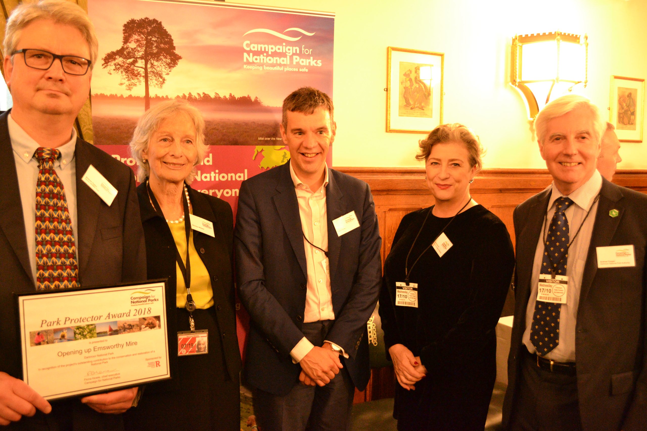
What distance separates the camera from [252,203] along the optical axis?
2.13m

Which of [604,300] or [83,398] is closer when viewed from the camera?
[83,398]

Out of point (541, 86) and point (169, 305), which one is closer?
point (169, 305)

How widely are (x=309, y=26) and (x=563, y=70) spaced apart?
2.48 m

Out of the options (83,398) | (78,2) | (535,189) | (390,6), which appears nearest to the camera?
(83,398)

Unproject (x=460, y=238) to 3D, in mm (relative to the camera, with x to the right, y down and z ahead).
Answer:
(662, 112, 2080)

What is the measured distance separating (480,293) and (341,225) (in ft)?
2.40

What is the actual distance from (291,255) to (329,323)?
0.38 meters

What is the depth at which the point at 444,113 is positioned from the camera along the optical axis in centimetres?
380

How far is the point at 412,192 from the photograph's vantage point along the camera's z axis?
12.0 ft

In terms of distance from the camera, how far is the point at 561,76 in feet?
12.7

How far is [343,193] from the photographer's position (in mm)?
2268

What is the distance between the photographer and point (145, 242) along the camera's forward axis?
1.89 m

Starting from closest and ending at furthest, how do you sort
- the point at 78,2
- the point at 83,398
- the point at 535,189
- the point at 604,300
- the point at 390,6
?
the point at 83,398, the point at 604,300, the point at 78,2, the point at 390,6, the point at 535,189

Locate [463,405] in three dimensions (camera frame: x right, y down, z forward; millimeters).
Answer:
(655, 890, 2014)

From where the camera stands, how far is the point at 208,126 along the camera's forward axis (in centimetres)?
266

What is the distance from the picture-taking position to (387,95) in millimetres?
3545

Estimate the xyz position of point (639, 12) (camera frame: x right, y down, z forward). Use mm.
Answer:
(3363, -2168, 4594)

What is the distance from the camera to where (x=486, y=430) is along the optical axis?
308 centimetres

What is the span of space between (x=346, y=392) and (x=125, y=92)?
206 centimetres

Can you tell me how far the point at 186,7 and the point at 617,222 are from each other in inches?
99.3

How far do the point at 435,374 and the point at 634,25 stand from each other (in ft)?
15.4

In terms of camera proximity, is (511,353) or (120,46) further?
(120,46)
